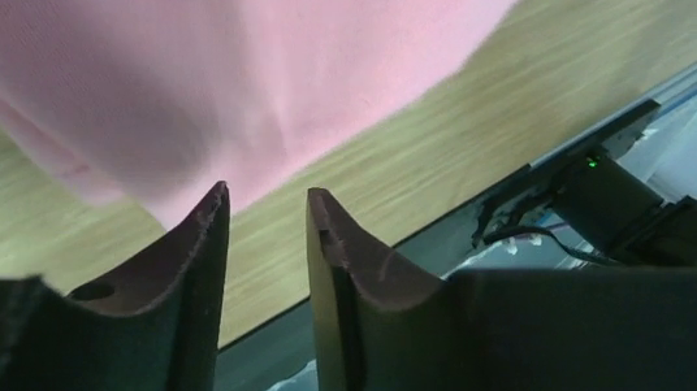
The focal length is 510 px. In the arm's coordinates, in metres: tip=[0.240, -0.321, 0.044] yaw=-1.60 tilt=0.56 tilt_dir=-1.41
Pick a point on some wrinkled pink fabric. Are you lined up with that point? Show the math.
Wrinkled pink fabric: at (184, 3)
Spot straight below the gripper: (235, 147)
Error right in the image ≈ -0.010 m
Error up in the image ≈ 0.053 m
Image right, in the arm's axes = (cos(yaw), sin(yaw)) = (cos(-1.60), sin(-1.60)) = (-0.029, -1.000)
Image up, in the arm's axes = (-sin(yaw), cos(yaw)) = (1.000, -0.029)
Move = error right × image right + error up × image up = -0.010 × (-0.029, -1.000) + 0.053 × (1.000, -0.029) = (0.053, 0.008) m
Target = tip + move = (0.240, -0.321) + (0.053, 0.008) = (0.293, -0.313) m
Distance to move = √(0.053² + 0.008²) = 0.054 m
Lined up (within 0.02 m)? 0.054 ≥ 0.02, so no
